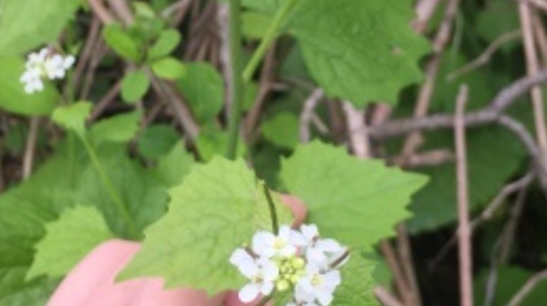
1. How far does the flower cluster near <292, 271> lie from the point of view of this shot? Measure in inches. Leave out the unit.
16.8
